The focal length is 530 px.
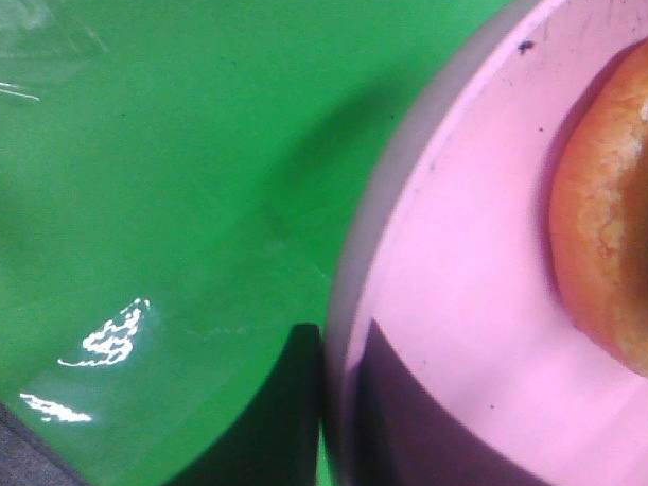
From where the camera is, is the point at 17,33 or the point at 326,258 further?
the point at 326,258

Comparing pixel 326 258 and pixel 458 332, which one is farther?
pixel 326 258

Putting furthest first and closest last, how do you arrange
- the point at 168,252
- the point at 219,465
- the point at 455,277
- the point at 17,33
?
the point at 168,252, the point at 17,33, the point at 455,277, the point at 219,465

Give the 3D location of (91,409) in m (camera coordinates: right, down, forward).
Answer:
(-0.091, 0.065, 0.212)

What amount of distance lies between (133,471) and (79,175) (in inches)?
4.93

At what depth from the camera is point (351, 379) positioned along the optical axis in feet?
0.302

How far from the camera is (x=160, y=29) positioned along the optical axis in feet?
0.636

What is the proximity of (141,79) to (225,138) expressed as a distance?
0.039 meters

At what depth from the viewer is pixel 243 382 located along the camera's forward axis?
0.246 metres

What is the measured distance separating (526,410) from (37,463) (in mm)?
177

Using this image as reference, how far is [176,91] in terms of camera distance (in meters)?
0.203

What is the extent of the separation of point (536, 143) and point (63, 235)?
0.161 metres

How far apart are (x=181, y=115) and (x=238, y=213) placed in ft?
0.154

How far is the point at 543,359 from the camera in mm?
151

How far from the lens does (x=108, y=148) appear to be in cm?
19.5

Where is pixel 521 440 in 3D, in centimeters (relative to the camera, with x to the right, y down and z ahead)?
(5.4, 5.4, 14.9)

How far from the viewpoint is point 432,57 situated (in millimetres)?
264

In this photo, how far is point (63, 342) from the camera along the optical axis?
0.201 metres

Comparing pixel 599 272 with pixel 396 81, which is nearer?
pixel 599 272

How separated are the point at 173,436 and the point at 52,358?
64 mm

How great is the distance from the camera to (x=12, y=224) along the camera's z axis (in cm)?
18.5

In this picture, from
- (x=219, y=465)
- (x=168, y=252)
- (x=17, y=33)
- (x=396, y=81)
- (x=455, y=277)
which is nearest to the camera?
(x=219, y=465)

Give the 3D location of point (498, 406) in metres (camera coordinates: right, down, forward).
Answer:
(0.047, 0.044, 0.145)
